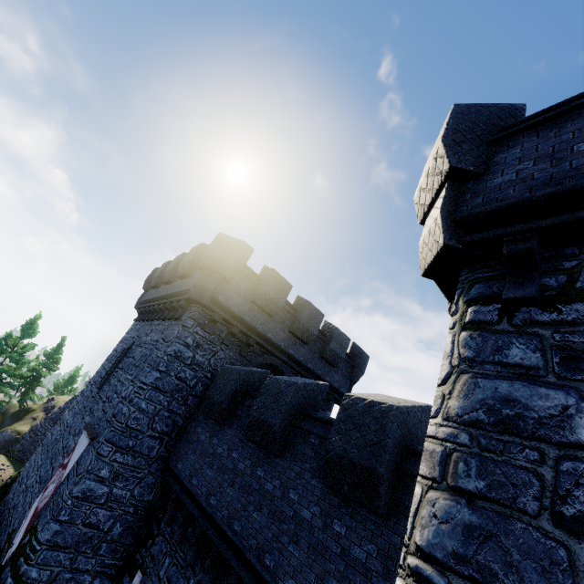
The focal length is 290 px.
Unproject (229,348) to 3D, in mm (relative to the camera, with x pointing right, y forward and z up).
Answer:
(-2738, 12789, -2458)

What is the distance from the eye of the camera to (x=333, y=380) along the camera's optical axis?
52.6 feet

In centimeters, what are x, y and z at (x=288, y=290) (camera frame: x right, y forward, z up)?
(-15, 1391, 7)

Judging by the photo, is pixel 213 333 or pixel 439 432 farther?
pixel 213 333

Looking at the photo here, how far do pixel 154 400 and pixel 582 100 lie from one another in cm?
1300

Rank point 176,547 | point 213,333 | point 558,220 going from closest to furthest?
1. point 558,220
2. point 176,547
3. point 213,333

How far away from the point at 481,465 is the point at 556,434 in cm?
69

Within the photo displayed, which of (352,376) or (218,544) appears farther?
(352,376)

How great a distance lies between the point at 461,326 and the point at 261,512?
6.16 m

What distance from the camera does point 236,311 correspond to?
12.6 meters

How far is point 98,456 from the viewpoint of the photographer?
9602mm

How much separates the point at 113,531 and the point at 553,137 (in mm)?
14853

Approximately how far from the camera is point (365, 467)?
5.23 m

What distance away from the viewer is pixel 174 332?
1180 cm

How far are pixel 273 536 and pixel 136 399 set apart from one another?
6852 millimetres

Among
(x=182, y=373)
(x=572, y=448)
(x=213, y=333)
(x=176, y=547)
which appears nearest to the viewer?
(x=572, y=448)

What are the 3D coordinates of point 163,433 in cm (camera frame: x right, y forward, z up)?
(-475, 1081, -525)

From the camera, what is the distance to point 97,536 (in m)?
9.31

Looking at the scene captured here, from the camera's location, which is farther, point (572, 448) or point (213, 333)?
point (213, 333)

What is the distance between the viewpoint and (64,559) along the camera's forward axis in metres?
8.77

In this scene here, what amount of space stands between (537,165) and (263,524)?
327 inches

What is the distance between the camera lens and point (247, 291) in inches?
515

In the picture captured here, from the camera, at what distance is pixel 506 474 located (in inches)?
104
